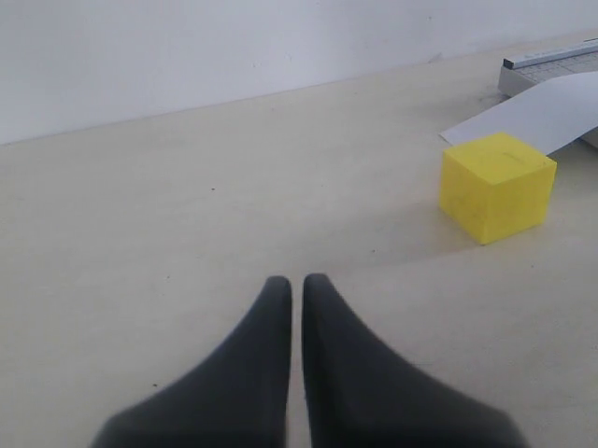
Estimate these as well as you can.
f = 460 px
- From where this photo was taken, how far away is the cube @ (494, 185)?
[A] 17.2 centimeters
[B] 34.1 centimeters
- B
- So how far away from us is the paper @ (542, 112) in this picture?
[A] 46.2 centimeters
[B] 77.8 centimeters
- A
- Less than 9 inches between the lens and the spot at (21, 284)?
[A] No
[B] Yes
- A
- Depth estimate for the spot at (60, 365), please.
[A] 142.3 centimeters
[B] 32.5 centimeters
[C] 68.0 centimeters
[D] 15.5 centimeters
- B
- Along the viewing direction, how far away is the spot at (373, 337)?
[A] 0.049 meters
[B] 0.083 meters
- B
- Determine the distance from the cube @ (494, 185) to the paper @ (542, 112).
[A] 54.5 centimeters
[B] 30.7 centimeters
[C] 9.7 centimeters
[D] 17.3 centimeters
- D
